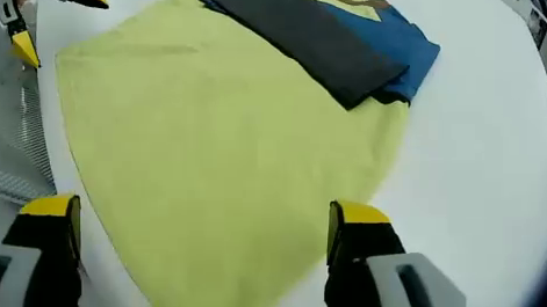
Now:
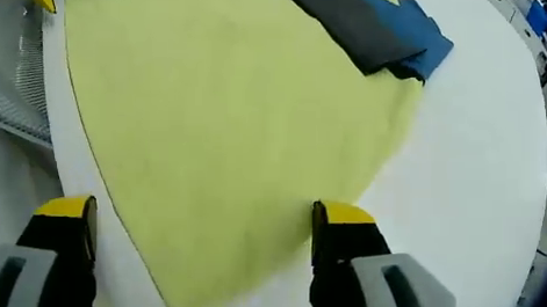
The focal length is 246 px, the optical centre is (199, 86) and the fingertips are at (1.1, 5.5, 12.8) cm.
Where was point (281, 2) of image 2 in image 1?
[259, 46]
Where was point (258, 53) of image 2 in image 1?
[238, 107]
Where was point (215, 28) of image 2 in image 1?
[197, 85]
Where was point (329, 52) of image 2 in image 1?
[309, 92]
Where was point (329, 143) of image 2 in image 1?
[312, 185]
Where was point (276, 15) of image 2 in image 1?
[254, 63]
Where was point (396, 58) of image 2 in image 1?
[378, 84]
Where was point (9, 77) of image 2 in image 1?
[9, 139]
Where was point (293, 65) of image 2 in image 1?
[273, 114]
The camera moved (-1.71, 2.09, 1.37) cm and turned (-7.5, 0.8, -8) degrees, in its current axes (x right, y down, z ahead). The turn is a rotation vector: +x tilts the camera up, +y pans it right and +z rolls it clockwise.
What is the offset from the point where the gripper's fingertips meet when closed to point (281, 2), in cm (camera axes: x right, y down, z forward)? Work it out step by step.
Same point in image 1: (259, 46)
Lens distortion: too large to triangulate
Depth ≈ 22.7 cm
Right of the camera ≈ 8.2 cm
Down from the camera ≈ -8.5 cm
Offset = (right, down, depth) - fingertips = (8.2, -8.5, 22.7) - (1.1, 5.5, 12.8) = (7.1, -14.0, 9.9) cm
Between the fingers? no
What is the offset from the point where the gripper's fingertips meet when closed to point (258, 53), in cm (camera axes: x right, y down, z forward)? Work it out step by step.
Same point in image 1: (238, 107)
Lens distortion: small
Corrected for the turn = (238, 107) rotated by (7.5, -0.8, 8) degrees = (233, 80)
Shift in y = 80 - 53 = 27 px
Pixels from centre = 80 - 86 = -6 px
Depth = (focal length · move down - pixels from centre · move ahead) / shift = (246 · 2.09 - (-6) · 1.37) / 27 = (514.14 - (-8.22)) / 27 = 522.36 / 27 = 19.3 cm
Right of the camera = (x - centre x) · depth / focal length = (258 - 199) · 19.3 / 246 = 4.6 cm
Down from the camera = (y - centre y) · depth / focal length = (53 - 86) · 19.3 / 246 = -2.6 cm
Offset = (right, down, depth) - fingertips = (4.6, -2.6, 19.3) - (1.1, 5.5, 12.8) = (3.5, -8.1, 6.5) cm
Between the fingers? no
